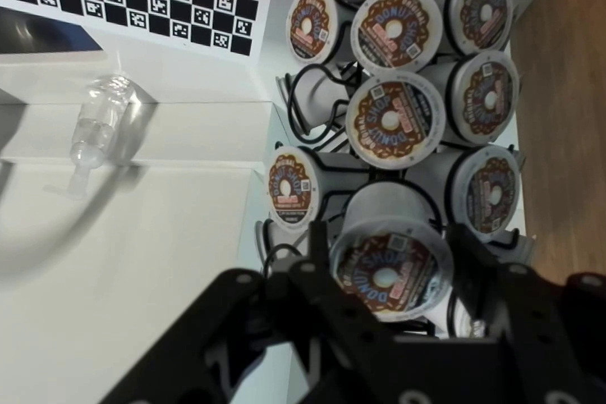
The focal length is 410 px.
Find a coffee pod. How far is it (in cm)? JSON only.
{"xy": [396, 30], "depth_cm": 22.7}
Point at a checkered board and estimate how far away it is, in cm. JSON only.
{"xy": [211, 27], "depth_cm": 40.4}
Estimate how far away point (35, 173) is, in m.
0.681
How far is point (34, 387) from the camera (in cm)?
56.4
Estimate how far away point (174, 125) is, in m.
0.635
